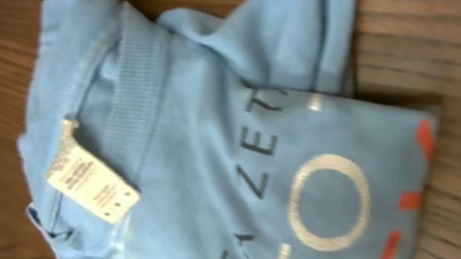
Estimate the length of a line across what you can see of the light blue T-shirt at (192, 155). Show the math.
Actual size ~ 19.1 cm
Opposite edges: (26, 127), (419, 195)
Size in pixels = sqrt((419 - 26)**2 + (195 - 127)**2) = 399 px
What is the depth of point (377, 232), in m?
0.17
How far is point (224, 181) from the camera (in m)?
0.18
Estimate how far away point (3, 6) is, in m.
0.26
